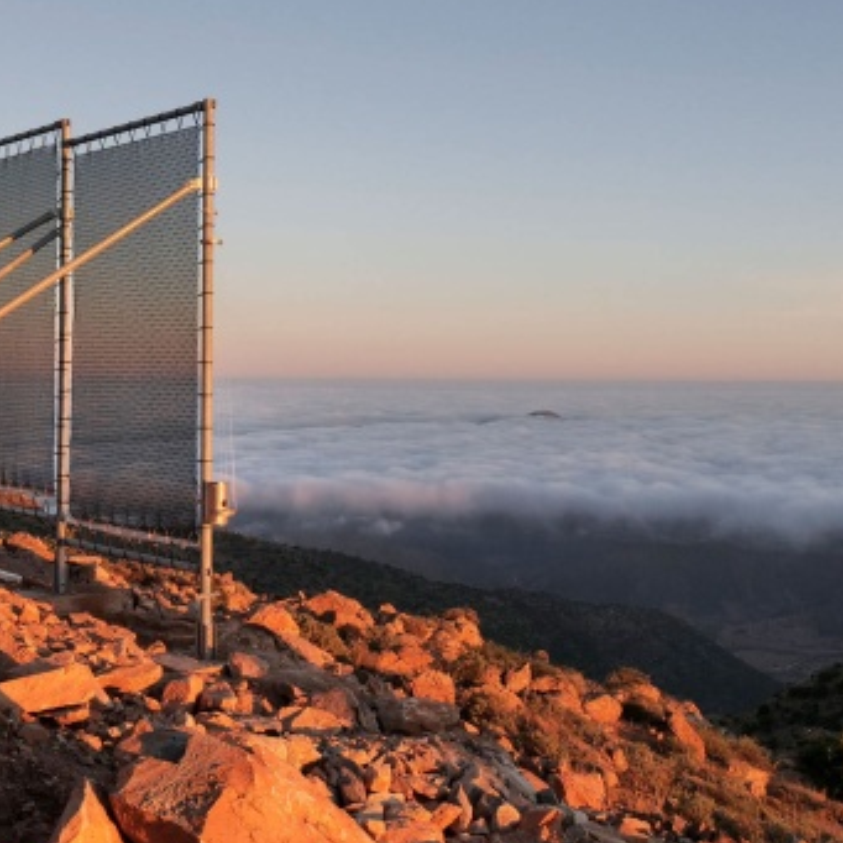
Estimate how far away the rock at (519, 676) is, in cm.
1266.4
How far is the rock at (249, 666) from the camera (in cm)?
914.8
